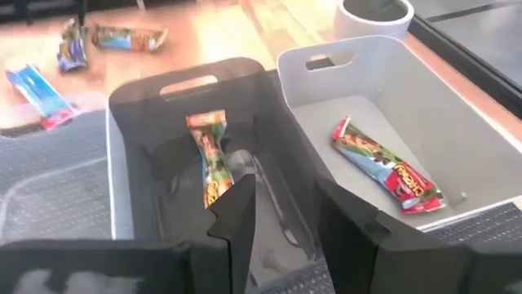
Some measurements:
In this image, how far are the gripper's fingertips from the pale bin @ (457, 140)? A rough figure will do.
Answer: 0.22 meters.
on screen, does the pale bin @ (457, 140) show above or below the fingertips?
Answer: Above.
